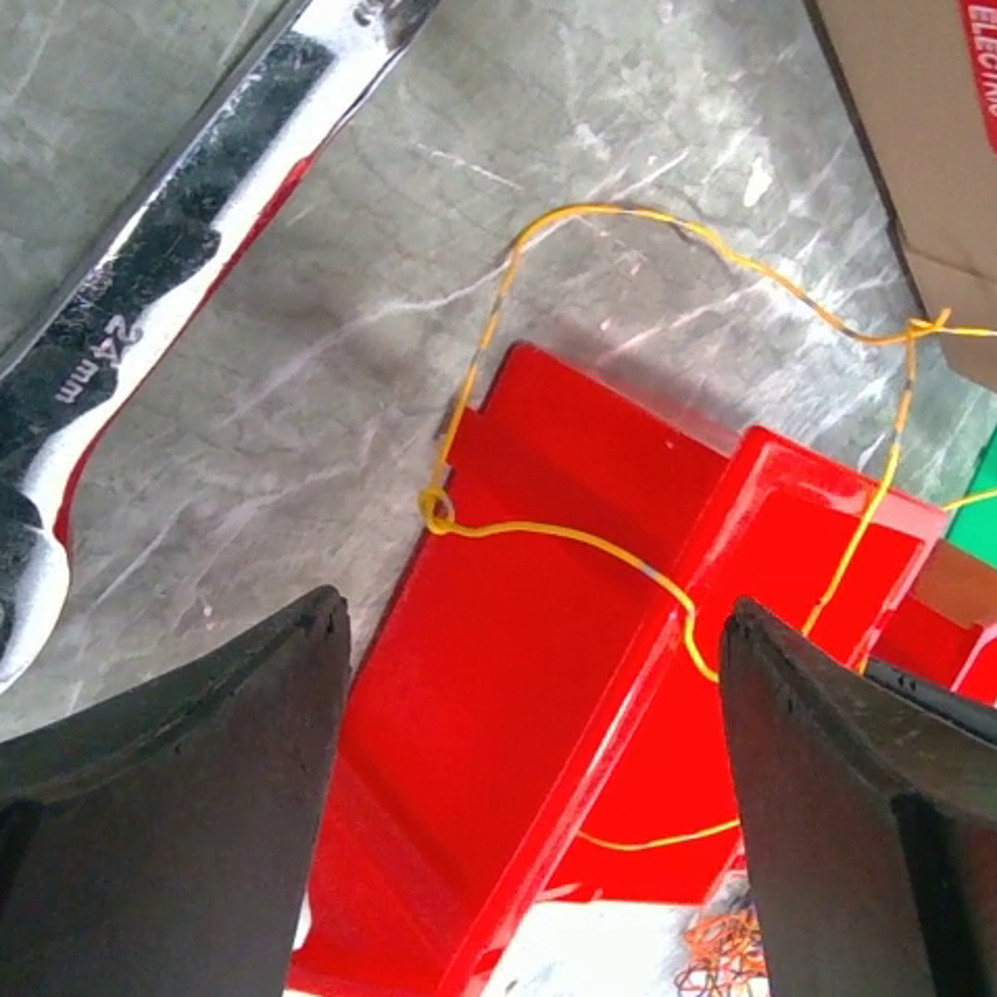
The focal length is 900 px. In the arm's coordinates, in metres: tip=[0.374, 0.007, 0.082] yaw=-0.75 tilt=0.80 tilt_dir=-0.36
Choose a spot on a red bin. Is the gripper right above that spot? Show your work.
Red bin: at (524, 706)
Going straight down, the gripper lands at: (312, 441)
Gap right in the picture ≈ 0.012 m
Gap up in the picture ≈ -0.046 m
Picture right, in the arm's axes = (cos(yaw), sin(yaw)) = (cos(-0.75), sin(-0.75)) = (0.732, -0.682)
Picture up, in the arm's axes = (-sin(yaw), cos(yaw)) = (0.682, 0.732)
Move = gap right × picture right + gap up × picture up = 0.012 × (0.732, -0.682) + (-0.046) × (0.682, 0.732) = (-0.023, -0.042) m
Target = tip + move = (0.374, 0.007) + (-0.023, -0.042) = (0.351, -0.035) m
Distance to move = √((-0.023)² + (-0.042)²) = 0.048 m
Lined up (within 0.02 m)? 0.048 ≥ 0.02, so no
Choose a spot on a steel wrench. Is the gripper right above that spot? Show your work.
Steel wrench: at (44, 393)
Going straight down, the gripper lands at: (312, 441)
Gap right in the picture ≈ -0.047 m
Gap up in the picture ≈ 0.031 m
Picture right, in the arm's axes = (cos(yaw), sin(yaw)) = (cos(-0.75), sin(-0.75)) = (0.732, -0.682)
Picture up, in the arm's axes = (-sin(yaw), cos(yaw)) = (0.682, 0.732)
Move = gap right × picture right + gap up × picture up = -0.047 × (0.732, -0.682) + 0.031 × (0.682, 0.732) = (-0.013, 0.055) m
Target = tip + move = (0.374, 0.007) + (-0.013, 0.055) = (0.361, 0.062) m
Distance to move = √((-0.013)² + 0.055²) = 0.057 m
Lined up (within 0.02 m)? 0.057 ≥ 0.02, so no
